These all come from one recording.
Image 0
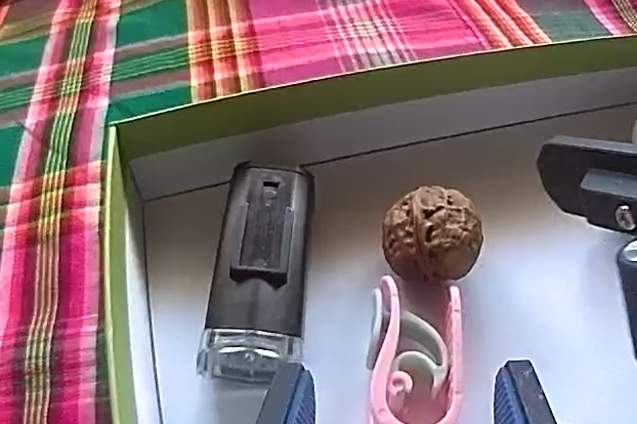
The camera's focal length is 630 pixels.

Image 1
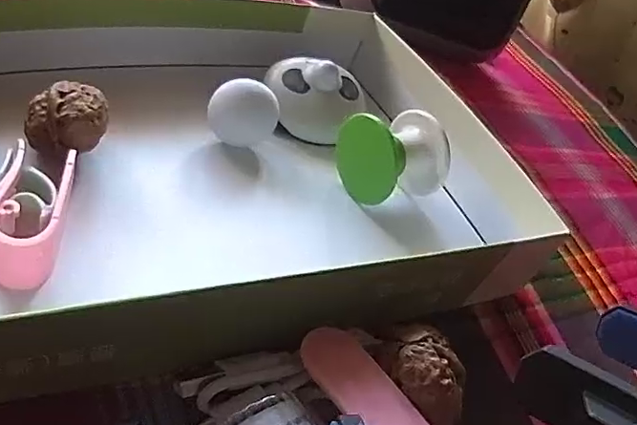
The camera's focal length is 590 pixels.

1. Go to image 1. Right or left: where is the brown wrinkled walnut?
left
